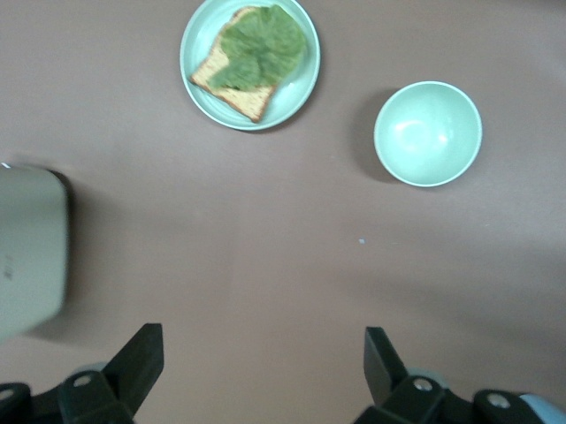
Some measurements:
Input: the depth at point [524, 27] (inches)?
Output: 18.3 in
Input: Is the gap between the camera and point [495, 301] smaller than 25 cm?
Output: no
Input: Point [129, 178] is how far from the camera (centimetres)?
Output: 54.2 cm
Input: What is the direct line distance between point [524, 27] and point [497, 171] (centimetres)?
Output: 19.7 cm
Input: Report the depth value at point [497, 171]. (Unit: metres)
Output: 0.488 m
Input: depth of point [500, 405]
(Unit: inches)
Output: 3.7 in
